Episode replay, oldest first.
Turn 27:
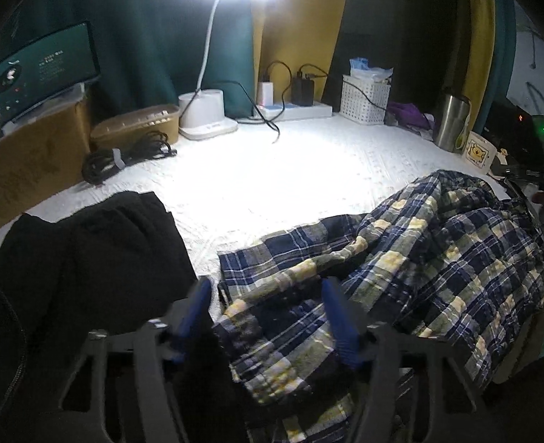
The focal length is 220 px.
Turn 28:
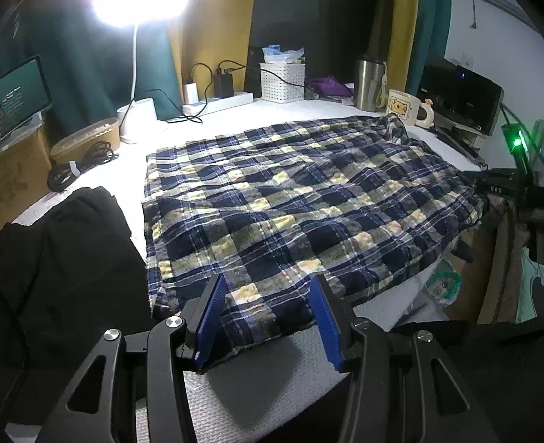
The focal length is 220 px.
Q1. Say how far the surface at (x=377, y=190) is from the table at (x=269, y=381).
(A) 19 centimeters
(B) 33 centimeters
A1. (A)

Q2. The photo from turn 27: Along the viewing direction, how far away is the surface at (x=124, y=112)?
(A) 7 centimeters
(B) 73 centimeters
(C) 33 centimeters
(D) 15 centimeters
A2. (C)

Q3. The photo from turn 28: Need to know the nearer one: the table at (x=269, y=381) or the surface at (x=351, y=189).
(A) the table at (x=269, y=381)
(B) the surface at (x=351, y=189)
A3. (A)

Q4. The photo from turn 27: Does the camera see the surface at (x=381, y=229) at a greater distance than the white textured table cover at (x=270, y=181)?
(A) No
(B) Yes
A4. (A)

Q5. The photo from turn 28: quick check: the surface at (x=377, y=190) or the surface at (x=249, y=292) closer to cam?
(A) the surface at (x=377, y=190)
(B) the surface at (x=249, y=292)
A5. (B)

